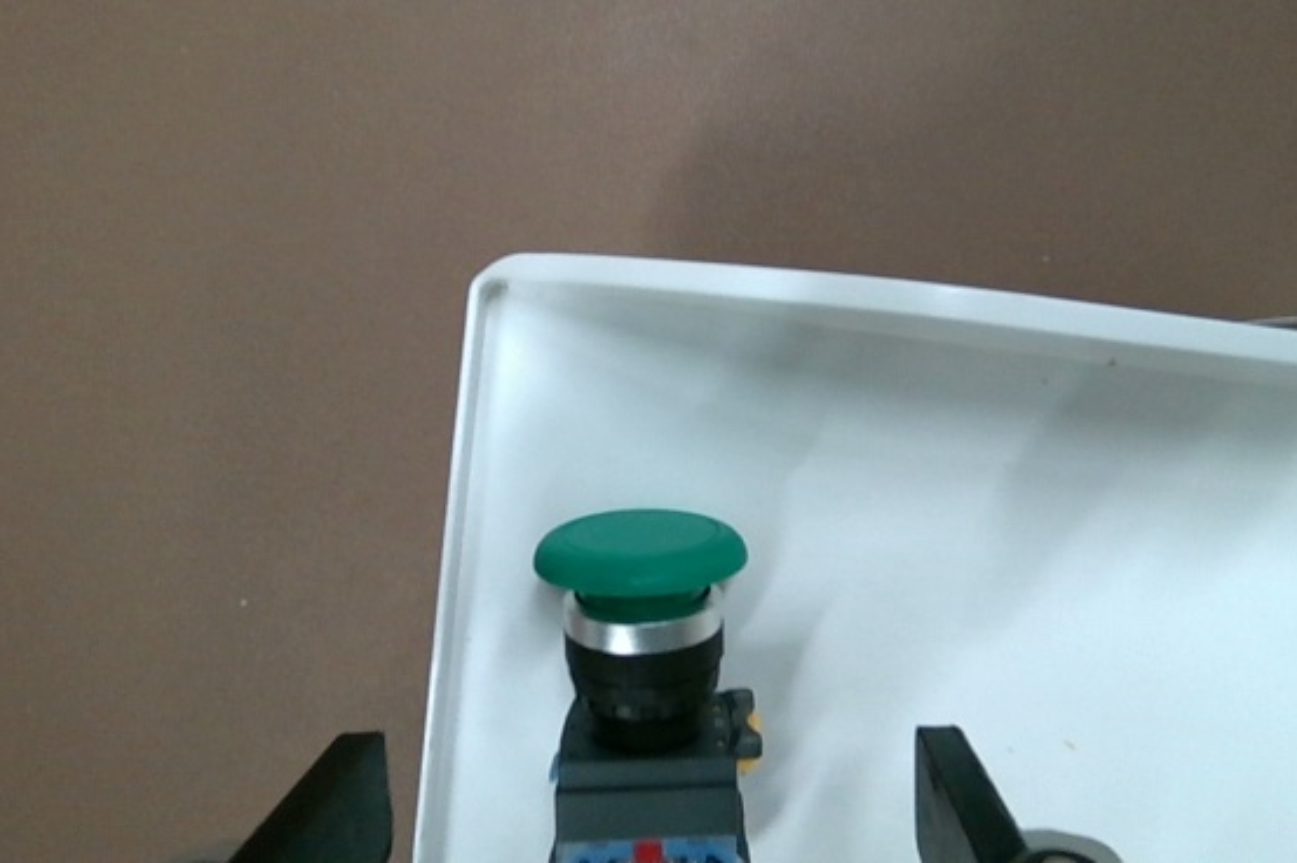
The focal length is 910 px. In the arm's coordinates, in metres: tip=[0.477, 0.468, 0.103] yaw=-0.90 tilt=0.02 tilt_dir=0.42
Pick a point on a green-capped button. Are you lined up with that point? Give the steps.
Green-capped button: at (641, 728)
Going straight down, the gripper lands at: (651, 746)
Offset right in the picture: about -0.001 m
Offset up in the picture: about 0.005 m
Picture right, in the arm's axes = (cos(yaw), sin(yaw)) = (cos(-0.90), sin(-0.90)) = (0.622, -0.783)
Picture up, in the arm's axes = (-sin(yaw), cos(yaw)) = (0.783, 0.622)
Move = offset right * picture right + offset up * picture up = -0.001 * (0.622, -0.783) + 0.005 * (0.783, 0.622) = (0.003, 0.004) m
Goal = tip + move = (0.477, 0.468) + (0.003, 0.004) = (0.480, 0.472) m
Distance to move = sqrt(0.003^2 + 0.004^2) = 0.005 m
Lined up (within 0.02 m)? 0.005 < 0.02, so yes
